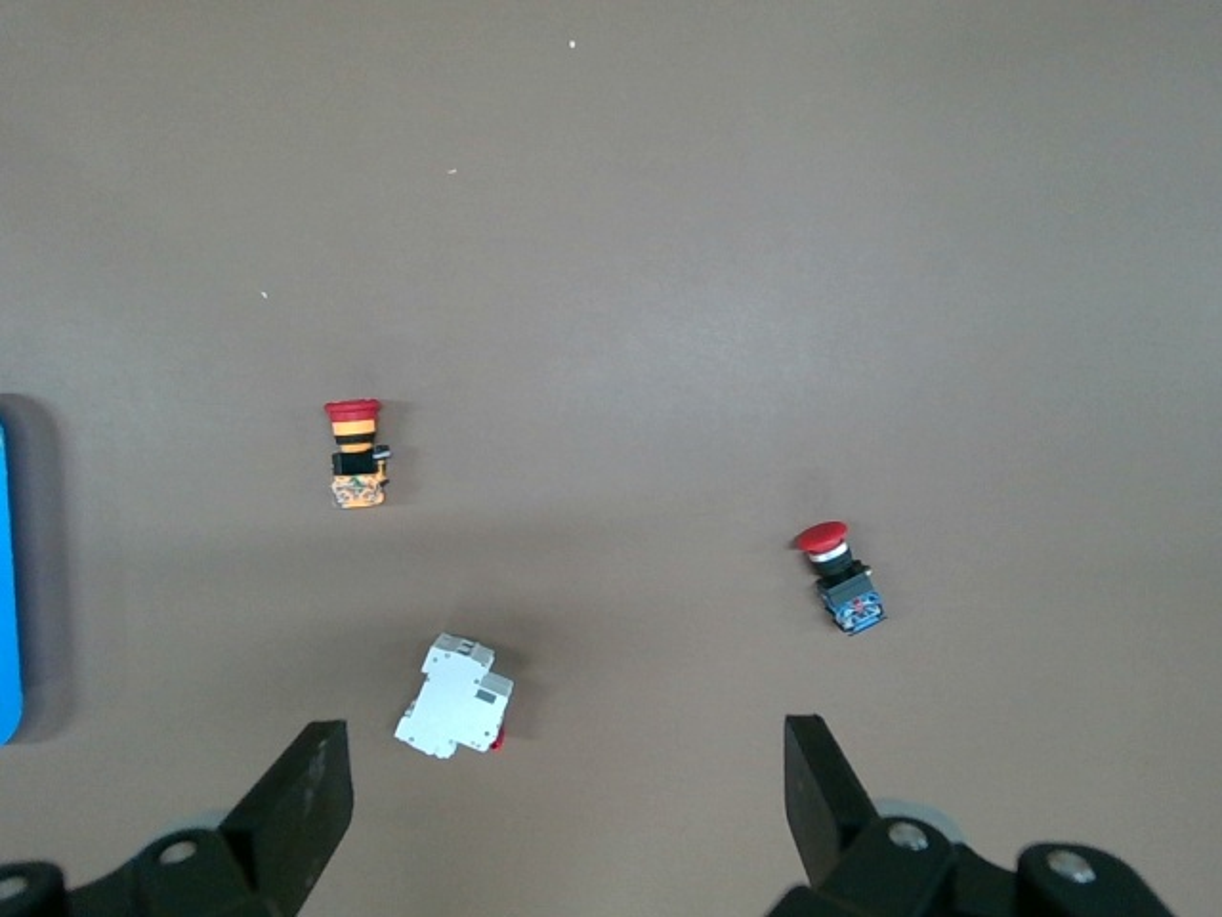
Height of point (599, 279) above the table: 0.0 cm
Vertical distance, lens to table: 55.6 cm
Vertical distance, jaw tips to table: 39.6 cm
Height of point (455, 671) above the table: 3.5 cm
